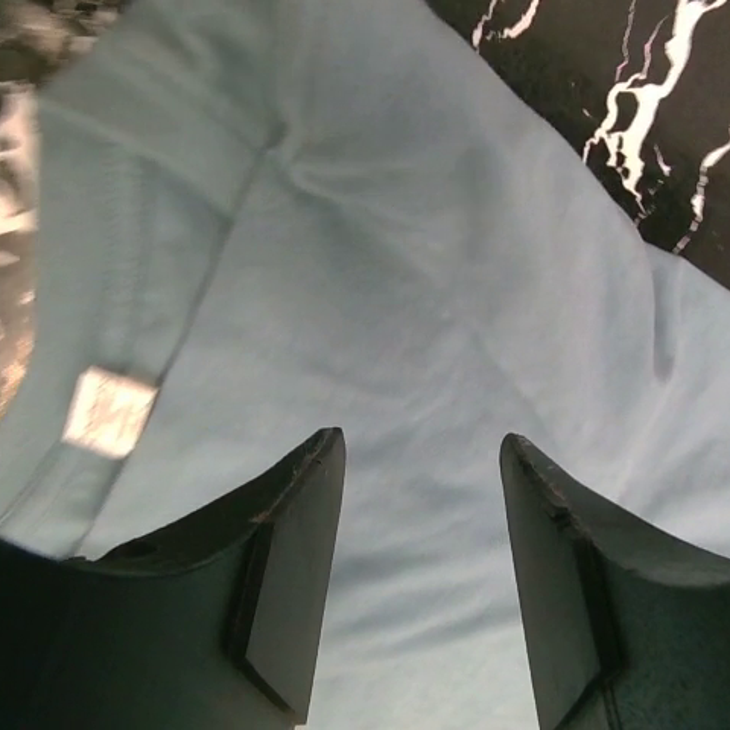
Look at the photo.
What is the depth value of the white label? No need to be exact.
19 centimeters, roughly.

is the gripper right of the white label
Yes

